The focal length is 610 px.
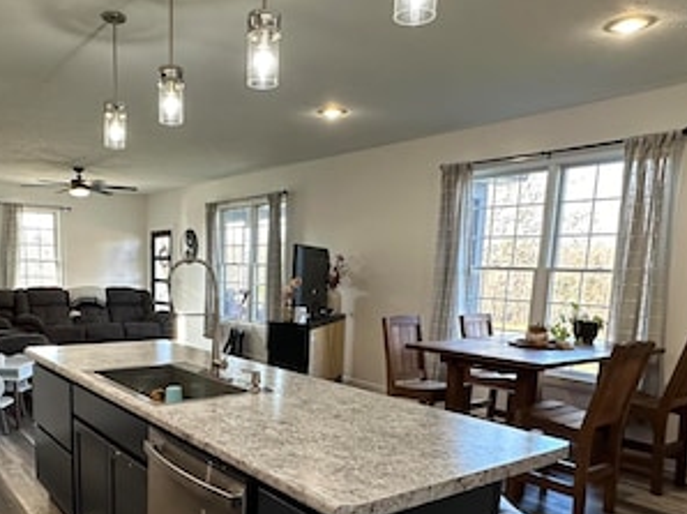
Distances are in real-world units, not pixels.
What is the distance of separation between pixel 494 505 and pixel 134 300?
8.19 meters

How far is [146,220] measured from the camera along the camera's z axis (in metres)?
10.4

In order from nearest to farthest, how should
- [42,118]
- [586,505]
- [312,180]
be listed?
[586,505]
[42,118]
[312,180]

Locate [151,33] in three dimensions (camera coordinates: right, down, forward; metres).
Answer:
(-1.06, -1.17, 3.37)

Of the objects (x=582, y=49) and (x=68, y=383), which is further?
(x=582, y=49)

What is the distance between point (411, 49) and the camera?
379cm

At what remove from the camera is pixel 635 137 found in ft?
15.8

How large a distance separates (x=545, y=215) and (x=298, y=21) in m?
2.87

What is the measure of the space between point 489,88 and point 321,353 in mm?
3016

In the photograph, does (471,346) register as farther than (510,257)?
No

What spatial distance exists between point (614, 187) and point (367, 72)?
2149 mm

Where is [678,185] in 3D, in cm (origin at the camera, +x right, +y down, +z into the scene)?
(216, -40, 462)

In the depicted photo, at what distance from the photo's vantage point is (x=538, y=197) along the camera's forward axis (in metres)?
5.49

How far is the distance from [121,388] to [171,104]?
1128 mm

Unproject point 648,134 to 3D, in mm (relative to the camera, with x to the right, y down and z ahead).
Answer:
(2009, -761, 4767)

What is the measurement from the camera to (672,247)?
4.59 m

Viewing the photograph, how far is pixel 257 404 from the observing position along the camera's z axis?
204 centimetres

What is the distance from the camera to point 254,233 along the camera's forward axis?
8.15m

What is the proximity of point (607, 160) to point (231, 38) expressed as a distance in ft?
9.98

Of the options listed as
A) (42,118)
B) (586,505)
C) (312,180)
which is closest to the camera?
(586,505)

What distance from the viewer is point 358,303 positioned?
672cm

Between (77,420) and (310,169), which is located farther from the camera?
(310,169)

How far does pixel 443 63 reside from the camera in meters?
4.06
